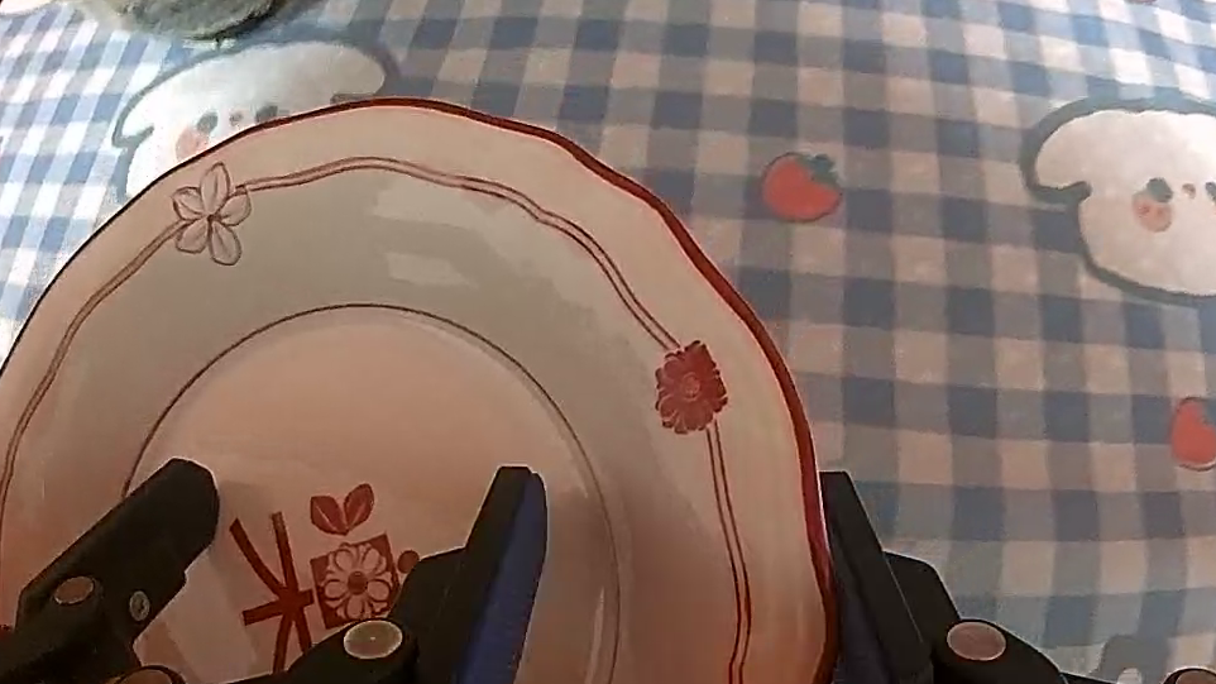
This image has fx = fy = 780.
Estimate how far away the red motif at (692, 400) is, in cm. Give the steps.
Physical size ≈ 1.2 cm
Opposite edges: (670, 355), (706, 427)
Size in pixels = √((706 - 670)² + (427 - 355)²) = 80 px
Depth = focal length · physical size / size in pixels = 780 · 1.2 / 80 = 11.7 cm
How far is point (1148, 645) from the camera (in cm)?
16.6
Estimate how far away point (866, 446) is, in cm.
19.1
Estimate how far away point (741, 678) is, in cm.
9.2
